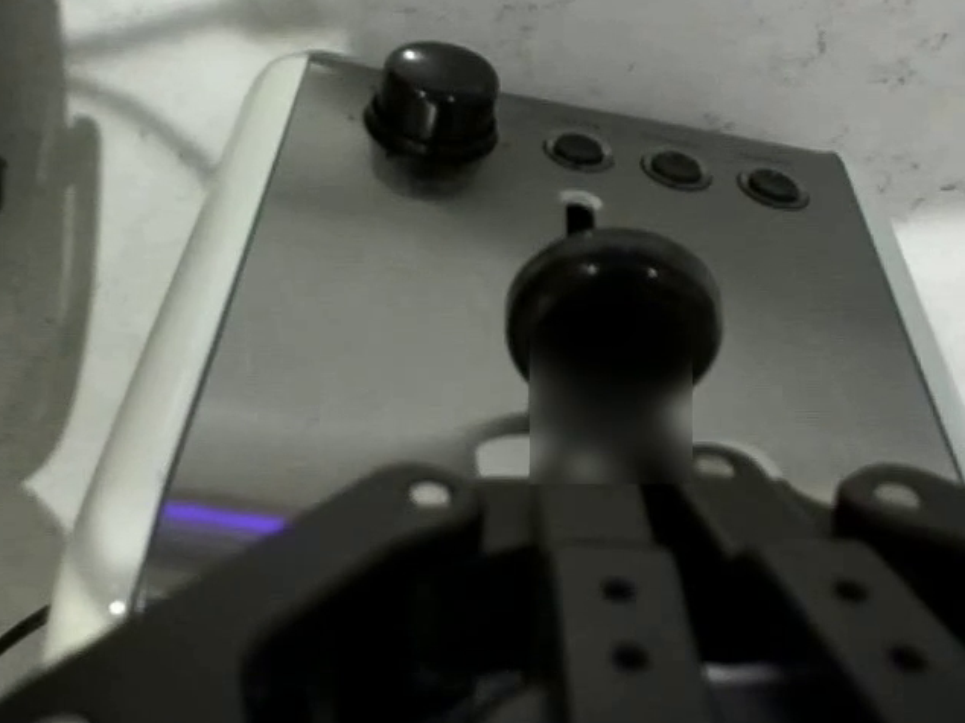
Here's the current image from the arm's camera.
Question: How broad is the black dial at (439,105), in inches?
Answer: 1.0 in

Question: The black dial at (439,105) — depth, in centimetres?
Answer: 23.0 cm

